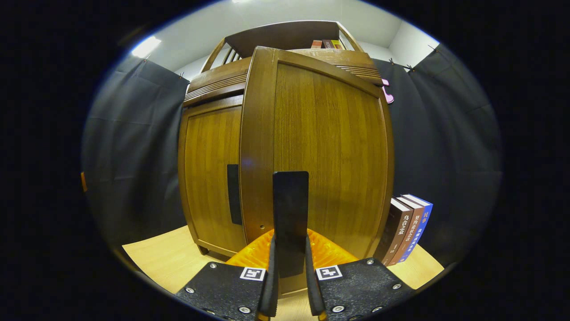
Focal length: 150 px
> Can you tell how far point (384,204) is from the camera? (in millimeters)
228 mm
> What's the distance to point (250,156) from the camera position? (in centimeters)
14.3 cm
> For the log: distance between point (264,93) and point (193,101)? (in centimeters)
33.2 cm
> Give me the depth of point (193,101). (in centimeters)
32.4 cm
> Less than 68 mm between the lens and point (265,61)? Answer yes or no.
no
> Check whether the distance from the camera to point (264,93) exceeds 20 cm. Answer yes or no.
no
